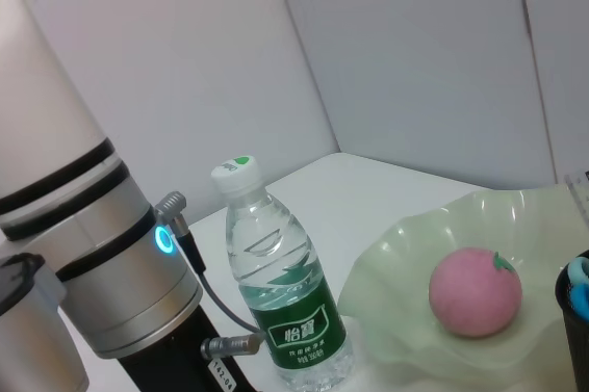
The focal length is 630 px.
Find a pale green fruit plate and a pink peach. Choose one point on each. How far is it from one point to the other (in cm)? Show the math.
Pale green fruit plate: pixel (405, 312), depth ≈ 48.5 cm
Pink peach: pixel (475, 292), depth ≈ 42.8 cm
Offset in the image plane ≈ 4.4 cm
Depth offset = 48.5 − 42.8 = 5.7 cm
Distance = √(offset in the image plane² + depth offset²) = √(4.4² + 5.7²) = 7.2 cm
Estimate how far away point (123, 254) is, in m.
0.28
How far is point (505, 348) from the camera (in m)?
0.43
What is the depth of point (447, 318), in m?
0.44
